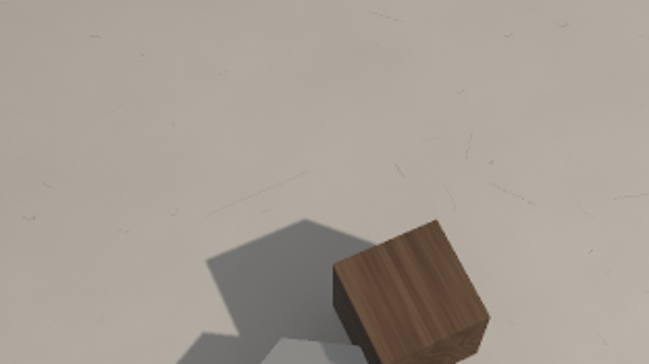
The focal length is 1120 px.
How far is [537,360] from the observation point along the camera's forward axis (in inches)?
13.25

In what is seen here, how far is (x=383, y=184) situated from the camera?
1.193 feet

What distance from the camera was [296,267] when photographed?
35.1cm

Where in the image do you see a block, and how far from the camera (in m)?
(408,306), 0.310 m

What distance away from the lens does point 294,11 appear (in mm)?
394
